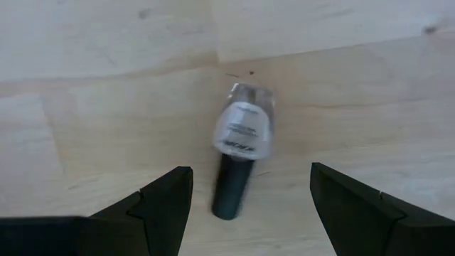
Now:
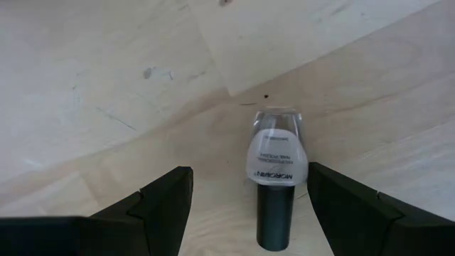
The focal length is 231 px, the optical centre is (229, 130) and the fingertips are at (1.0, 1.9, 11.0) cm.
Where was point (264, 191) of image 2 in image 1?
[227, 161]
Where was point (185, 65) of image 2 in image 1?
[184, 19]
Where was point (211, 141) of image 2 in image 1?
[187, 100]
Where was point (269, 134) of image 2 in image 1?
[241, 106]
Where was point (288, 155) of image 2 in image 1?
[255, 128]
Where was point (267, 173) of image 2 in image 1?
[232, 143]
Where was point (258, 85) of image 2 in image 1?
[246, 60]
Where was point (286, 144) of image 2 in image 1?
[255, 118]
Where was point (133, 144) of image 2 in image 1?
[107, 82]
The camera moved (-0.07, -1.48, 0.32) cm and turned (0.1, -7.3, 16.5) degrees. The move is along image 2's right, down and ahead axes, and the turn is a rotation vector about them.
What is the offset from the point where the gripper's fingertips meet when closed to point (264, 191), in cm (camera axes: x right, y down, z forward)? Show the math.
Same point in image 1: (227, 161)
Lens distortion: small
With the camera's turn undone = (227, 161) rotated by (-0.1, 7.3, -16.5) degrees = (265, 157)
Shift in y = 157 - 191 = -34 px
Pixels from centre = 157 - 130 = 27 px
Depth = (focal length * move down - pixels from centre * move ahead) / shift = (231 * (-1.48) - 27 * 0.32) / (-34) = (-341.88 - 8.64) / (-34) = -350.52 / (-34) = 10.3 cm
Right of the camera = (x - centre x) * depth / focal length = (264 - 229) * 10.3 / 231 = 1.6 cm
Down from the camera = (y - centre y) * depth / focal length = (191 - 130) * 10.3 / 231 = 2.7 cm
From the fingertips = (right, down, depth) - fingertips = (1.6, 2.7, 10.3) - (1.0, 1.9, 11.0) = (0.6, 0.8, -0.7) cm
Between the fingers? yes
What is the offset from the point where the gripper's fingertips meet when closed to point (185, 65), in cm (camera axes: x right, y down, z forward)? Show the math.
Same point in image 1: (184, 19)
Lens distortion: small
With the camera's turn undone = (184, 19) rotated by (-0.1, 7.3, -16.5) degrees = (185, 35)
Shift in y = 35 - 65 = -30 px
Pixels from centre = 35 - 130 = -95 px
Depth = (focal length * move down - pixels from centre * move ahead) / shift = (231 * (-1.48) - (-95) * 0.32) / (-30) = (-341.88 - (-30.4)) / (-30) = -311.48 / (-30) = 10.4 cm
Right of the camera = (x - centre x) * depth / focal length = (185 - 229) * 10.4 / 231 = -2.0 cm
Down from the camera = (y - centre y) * depth / focal length = (65 - 130) * 10.4 / 231 = -2.9 cm
From the fingertips = (right, down, depth) - fingertips = (-2.0, -2.9, 10.4) - (1.0, 1.9, 11.0) = (-3.0, -4.8, -0.6) cm
Between the fingers? no
